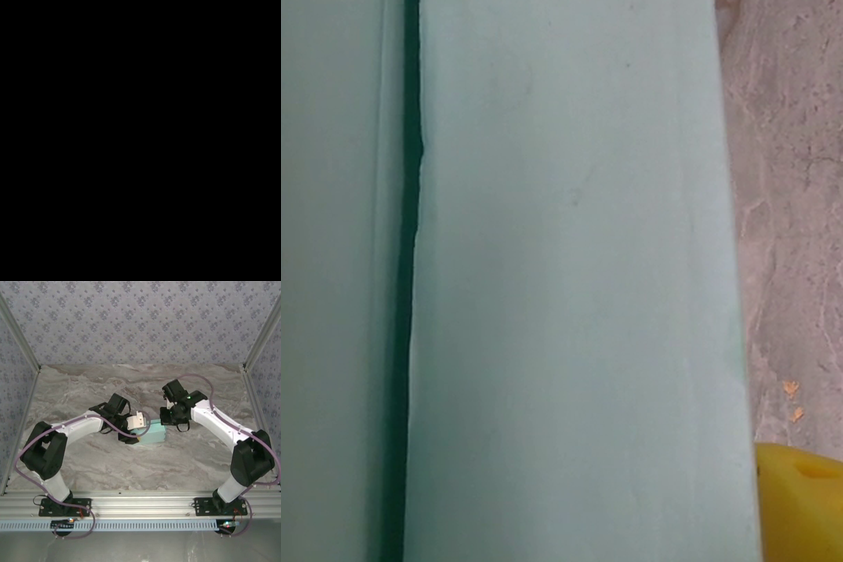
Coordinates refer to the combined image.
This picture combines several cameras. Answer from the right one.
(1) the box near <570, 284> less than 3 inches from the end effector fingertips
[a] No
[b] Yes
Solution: b
